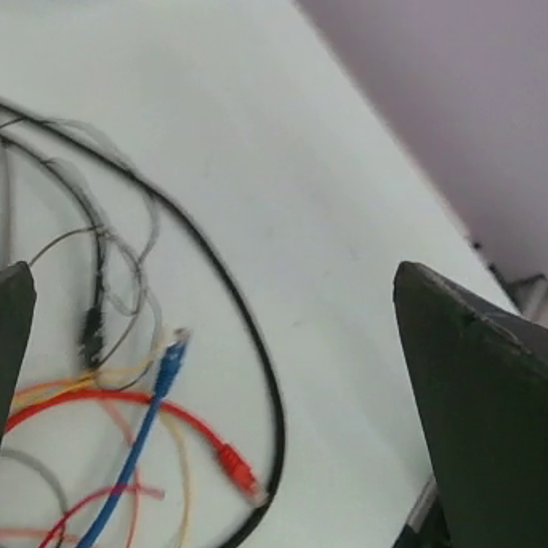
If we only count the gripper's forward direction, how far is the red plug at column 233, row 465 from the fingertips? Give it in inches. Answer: Approximately 1.7 in.
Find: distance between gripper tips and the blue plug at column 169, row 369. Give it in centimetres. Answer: Around 25.0 cm, I'd say.
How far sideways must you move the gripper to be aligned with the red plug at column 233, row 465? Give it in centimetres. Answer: 1.1 cm to the right, approximately.
